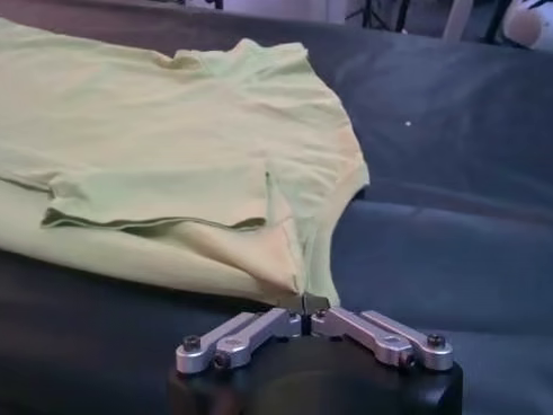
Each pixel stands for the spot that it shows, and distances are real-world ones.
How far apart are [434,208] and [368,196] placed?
0.058 meters

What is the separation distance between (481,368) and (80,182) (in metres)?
0.312

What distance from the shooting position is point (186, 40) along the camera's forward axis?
54.3 cm

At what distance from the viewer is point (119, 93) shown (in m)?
0.418

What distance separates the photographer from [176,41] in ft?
1.772

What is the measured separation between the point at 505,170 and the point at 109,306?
371 millimetres

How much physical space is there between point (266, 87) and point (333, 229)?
0.660ft

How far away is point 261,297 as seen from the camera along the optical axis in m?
0.251

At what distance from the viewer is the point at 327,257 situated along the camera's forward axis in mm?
272

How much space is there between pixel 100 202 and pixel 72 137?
115 mm

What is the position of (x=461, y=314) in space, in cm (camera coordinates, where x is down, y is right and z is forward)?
(7.5, 13.0, 25.5)

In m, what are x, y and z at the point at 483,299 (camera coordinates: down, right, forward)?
(0.066, 0.150, 0.263)

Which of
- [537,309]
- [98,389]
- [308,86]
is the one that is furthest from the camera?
[308,86]

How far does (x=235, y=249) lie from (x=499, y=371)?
189mm

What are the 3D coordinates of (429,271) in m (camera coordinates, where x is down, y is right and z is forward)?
(0.049, 0.117, 0.279)

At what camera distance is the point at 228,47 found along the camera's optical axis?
52.7 cm

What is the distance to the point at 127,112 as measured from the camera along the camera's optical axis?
39.2 cm

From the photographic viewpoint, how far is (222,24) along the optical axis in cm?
58.1

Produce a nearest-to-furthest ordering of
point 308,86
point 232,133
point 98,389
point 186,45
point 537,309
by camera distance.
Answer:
point 98,389, point 537,309, point 232,133, point 308,86, point 186,45

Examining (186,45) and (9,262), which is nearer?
(9,262)

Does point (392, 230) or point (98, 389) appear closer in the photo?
point (98, 389)

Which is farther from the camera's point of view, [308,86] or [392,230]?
[308,86]

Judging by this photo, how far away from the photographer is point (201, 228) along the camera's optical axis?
0.271 metres
